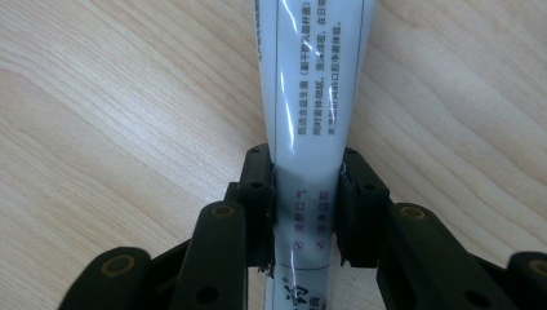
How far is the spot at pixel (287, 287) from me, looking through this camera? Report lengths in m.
The camera is 0.092 m from the spot at pixel (287, 287).
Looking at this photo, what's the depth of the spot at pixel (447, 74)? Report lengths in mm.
Looks like 120 mm.
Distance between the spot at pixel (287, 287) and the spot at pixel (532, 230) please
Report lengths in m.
Roughly 0.122 m.
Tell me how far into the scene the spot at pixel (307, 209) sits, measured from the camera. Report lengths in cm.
8.6 cm, roughly.
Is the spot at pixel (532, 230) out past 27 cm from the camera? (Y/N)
N
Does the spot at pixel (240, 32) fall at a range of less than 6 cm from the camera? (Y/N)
N
